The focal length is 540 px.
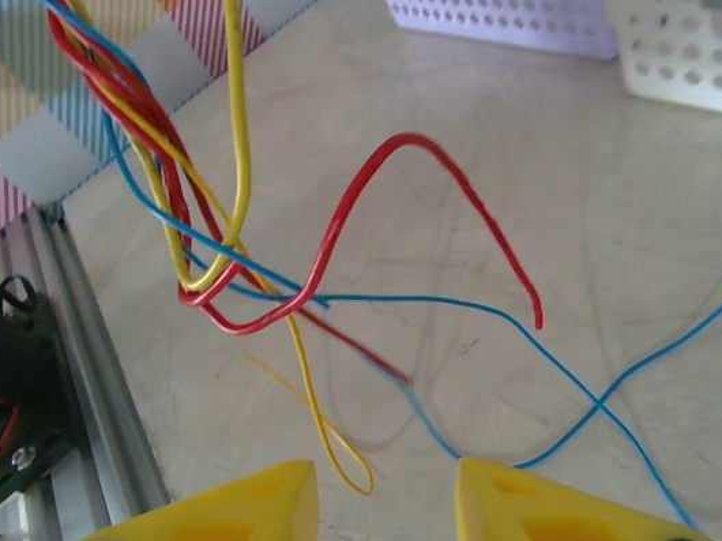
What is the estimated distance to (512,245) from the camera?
28.7 centimetres

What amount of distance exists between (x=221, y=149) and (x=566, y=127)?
1.060ft

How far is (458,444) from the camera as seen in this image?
0.755ft

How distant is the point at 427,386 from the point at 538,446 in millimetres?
60

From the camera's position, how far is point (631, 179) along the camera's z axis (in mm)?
281

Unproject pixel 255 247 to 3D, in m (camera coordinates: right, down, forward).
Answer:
(-0.076, -0.017, 0.390)

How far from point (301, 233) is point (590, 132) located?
0.197 meters

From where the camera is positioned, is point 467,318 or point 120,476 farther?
point 120,476

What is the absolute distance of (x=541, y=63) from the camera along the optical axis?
1.254 feet

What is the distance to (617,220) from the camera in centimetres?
26.8

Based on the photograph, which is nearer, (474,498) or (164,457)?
(474,498)

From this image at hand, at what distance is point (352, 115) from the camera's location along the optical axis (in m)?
0.452

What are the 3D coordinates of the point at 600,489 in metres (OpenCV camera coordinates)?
(0.090, 0.082, 0.194)

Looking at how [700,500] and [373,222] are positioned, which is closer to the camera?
[700,500]

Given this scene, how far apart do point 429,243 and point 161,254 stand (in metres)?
0.240

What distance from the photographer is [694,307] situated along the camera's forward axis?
22.3 centimetres

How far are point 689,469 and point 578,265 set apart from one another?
0.350 feet

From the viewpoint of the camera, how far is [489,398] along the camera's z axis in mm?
237

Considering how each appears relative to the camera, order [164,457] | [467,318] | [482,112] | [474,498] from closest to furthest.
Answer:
1. [474,498]
2. [467,318]
3. [164,457]
4. [482,112]

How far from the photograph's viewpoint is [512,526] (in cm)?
6.6

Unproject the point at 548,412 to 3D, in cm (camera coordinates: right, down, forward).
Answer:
(7.9, 6.0, 22.2)

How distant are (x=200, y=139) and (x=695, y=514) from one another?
0.515 meters

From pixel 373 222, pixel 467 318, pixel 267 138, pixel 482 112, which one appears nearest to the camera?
pixel 467 318
